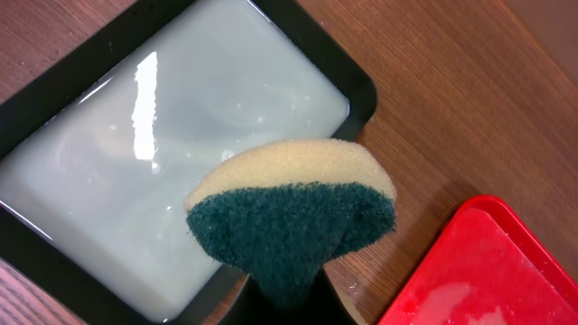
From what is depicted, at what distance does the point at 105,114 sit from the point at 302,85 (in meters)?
0.167

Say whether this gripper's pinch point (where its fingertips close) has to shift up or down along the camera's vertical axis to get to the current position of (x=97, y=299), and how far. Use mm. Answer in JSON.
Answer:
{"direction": "down", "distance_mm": 60}

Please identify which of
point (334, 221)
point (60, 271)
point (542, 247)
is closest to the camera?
point (334, 221)

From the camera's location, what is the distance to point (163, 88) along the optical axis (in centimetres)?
24.2

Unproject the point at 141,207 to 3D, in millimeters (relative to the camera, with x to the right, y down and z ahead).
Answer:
(-116, 34, 229)

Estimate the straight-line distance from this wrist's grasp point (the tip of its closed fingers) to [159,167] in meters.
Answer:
0.177

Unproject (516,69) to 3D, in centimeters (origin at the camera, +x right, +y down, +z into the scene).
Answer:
(27.9, -11.6, 35.7)

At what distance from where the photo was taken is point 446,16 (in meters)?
0.336

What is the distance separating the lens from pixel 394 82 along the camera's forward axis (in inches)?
12.12

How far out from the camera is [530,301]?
323 mm

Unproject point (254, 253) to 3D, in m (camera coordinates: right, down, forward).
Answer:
(-0.008, 0.020, 0.066)

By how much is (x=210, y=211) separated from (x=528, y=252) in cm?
39.4

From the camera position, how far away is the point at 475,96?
336 mm

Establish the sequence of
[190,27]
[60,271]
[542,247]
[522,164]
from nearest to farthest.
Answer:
1. [60,271]
2. [190,27]
3. [542,247]
4. [522,164]

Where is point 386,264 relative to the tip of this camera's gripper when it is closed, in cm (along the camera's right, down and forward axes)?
(9.5, 6.5, 18.8)

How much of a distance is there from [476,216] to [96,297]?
35.6 centimetres

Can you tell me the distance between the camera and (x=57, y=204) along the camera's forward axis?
214 millimetres

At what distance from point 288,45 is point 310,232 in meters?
0.246

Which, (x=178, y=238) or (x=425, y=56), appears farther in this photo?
(x=425, y=56)

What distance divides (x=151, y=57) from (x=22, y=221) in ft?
0.506

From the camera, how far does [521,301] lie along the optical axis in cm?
32.0

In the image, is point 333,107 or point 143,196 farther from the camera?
point 333,107

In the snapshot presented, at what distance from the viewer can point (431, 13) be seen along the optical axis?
0.331 meters

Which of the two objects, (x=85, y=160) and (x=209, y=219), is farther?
(x=85, y=160)

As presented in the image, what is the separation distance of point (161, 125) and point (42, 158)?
8.6 cm

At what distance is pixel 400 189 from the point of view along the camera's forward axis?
0.296m

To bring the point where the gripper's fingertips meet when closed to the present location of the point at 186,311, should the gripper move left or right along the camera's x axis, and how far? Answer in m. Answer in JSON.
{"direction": "left", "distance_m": 0.080}
